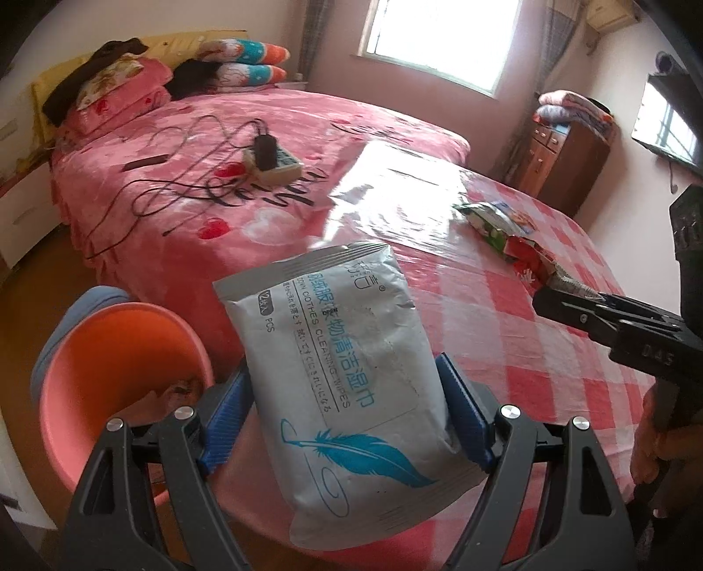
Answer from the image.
[INFO] the pink bed seen at [228, 176]/the red-and-white checked table seen at [549, 359] closer to camera: The red-and-white checked table.
[INFO] which farther pixel [384, 72] or the power strip seen at [283, 174]: Pixel [384, 72].
[INFO] pixel [386, 470] or pixel [466, 176] farther away: Pixel [466, 176].
[INFO] further back: pixel [228, 264] or pixel [162, 101]: Pixel [162, 101].
[INFO] farther object (pixel [494, 80] | pixel [265, 110]): Pixel [494, 80].
[INFO] the power strip seen at [283, 174] to the red-and-white checked table seen at [549, 359] dist: 0.531 m.
[INFO] distance from pixel [466, 176] to the pink bed seen at [228, 176]: 0.490 m.
